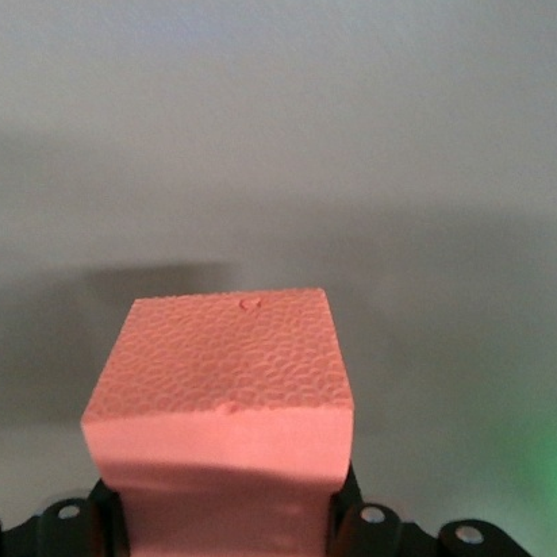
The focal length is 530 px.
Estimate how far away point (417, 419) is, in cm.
28.1
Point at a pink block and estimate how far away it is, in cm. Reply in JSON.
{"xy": [219, 414], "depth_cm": 11.1}
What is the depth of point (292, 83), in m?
0.20
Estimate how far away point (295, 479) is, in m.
0.12
